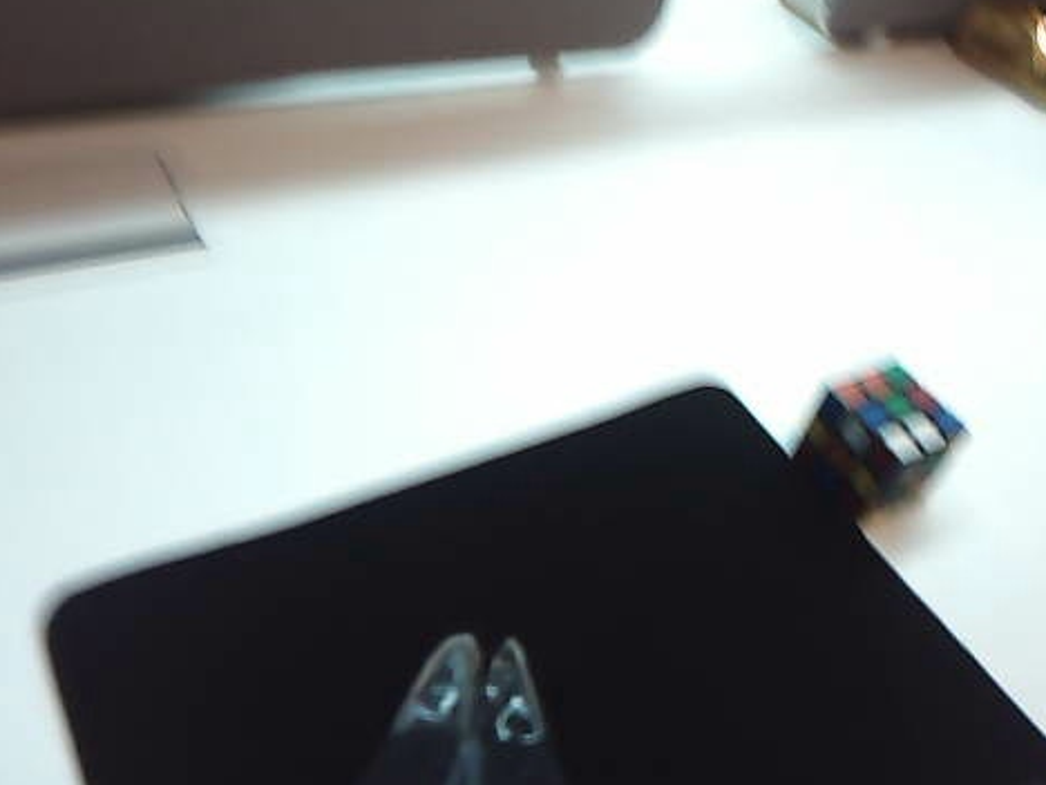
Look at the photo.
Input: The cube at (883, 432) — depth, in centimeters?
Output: roughly 51.6cm
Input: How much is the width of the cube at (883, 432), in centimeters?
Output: roughly 6.7cm
